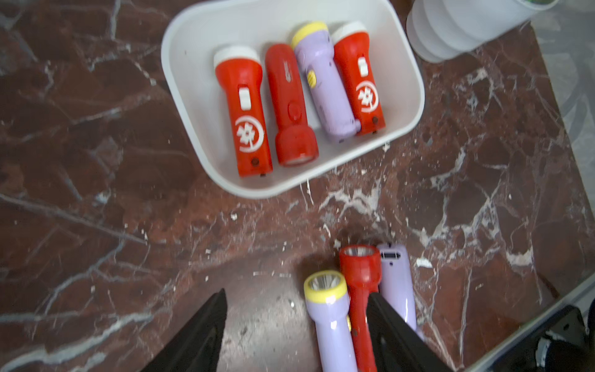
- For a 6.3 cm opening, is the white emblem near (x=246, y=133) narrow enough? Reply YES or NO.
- YES.
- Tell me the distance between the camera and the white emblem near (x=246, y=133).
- 20.6 cm.
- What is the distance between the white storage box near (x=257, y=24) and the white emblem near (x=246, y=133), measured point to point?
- 10.7 cm.
